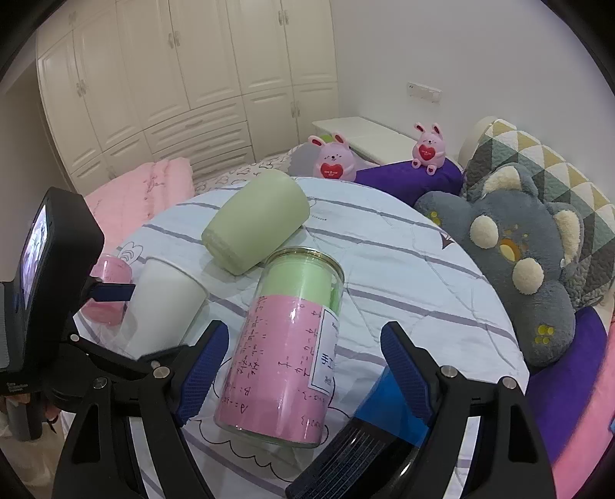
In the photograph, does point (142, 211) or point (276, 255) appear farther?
point (142, 211)

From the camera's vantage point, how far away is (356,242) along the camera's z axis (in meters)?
0.259

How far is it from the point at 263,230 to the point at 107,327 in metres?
0.228

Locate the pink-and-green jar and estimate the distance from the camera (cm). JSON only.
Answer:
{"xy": [285, 353], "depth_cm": 12.2}

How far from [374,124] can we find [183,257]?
5.108ft

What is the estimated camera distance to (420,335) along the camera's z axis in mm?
178

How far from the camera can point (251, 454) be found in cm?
12.7

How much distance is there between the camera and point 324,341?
0.444 feet

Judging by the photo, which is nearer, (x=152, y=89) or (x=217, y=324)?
(x=217, y=324)

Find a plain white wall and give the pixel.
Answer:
(442, 46)

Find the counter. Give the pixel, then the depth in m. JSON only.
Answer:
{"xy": [404, 269], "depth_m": 0.227}

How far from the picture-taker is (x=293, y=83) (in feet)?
4.741

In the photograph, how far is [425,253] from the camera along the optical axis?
23.8cm

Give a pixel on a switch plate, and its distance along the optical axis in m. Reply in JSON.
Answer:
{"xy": [424, 91], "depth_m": 0.865}

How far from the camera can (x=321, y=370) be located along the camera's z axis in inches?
4.92

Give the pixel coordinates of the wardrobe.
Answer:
[173, 77]

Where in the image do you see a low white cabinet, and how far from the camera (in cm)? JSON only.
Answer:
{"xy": [361, 134], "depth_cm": 119.1}

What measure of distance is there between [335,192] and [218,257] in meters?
0.189

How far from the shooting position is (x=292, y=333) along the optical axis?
13.0cm

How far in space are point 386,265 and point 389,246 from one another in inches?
1.14

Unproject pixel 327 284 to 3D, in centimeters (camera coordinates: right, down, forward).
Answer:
(1.7, 1.5, 16.5)

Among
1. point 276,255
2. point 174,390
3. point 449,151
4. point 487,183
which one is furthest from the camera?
point 449,151

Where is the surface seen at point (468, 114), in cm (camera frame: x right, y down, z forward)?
(72.8, -65.7, 69.6)
